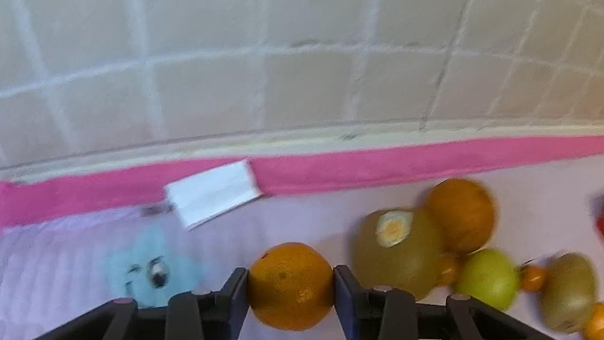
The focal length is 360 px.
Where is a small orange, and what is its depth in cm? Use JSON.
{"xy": [290, 281], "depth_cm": 13.5}
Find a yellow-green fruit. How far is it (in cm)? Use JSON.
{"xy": [396, 249], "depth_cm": 21.2}
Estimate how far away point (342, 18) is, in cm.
21.8
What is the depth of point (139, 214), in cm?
25.2
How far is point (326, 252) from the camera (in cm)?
25.1
